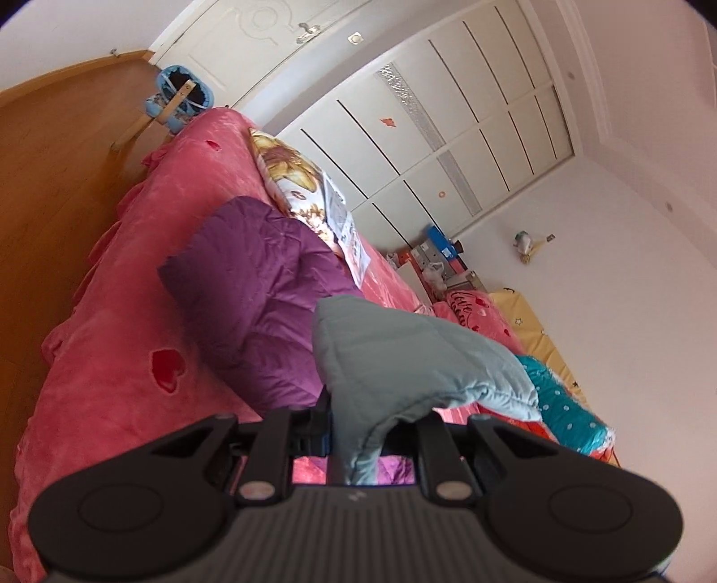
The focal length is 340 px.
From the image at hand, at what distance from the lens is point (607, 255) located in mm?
1847

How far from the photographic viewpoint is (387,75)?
66.08 inches

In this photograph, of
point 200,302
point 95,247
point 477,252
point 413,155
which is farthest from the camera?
point 477,252

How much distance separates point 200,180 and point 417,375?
566 millimetres

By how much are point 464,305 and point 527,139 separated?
5.256 ft

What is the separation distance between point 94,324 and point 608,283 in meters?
2.485

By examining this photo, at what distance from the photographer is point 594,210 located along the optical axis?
2035 millimetres

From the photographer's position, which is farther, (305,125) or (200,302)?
(305,125)

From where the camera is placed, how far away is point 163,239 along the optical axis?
1.217 ft

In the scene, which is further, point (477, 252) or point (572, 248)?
point (477, 252)

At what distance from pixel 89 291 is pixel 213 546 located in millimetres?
386

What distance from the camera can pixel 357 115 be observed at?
1859 millimetres

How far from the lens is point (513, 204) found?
251.9cm

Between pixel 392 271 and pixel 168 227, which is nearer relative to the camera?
pixel 168 227

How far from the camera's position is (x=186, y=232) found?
0.413m

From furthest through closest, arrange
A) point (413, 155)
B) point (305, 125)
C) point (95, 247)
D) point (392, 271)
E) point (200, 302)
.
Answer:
point (413, 155) > point (305, 125) > point (392, 271) > point (95, 247) > point (200, 302)

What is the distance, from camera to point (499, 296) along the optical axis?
2146 millimetres

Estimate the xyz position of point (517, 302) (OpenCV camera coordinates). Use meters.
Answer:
(1.099, -0.085, 2.084)

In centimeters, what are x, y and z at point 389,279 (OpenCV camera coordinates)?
(14.5, -15.2, 141.6)

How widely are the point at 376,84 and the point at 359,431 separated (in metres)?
2.180

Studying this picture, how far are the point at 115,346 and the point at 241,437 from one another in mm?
246

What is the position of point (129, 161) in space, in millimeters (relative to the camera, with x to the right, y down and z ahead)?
(-910, -621, 1017)

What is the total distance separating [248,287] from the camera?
344 mm
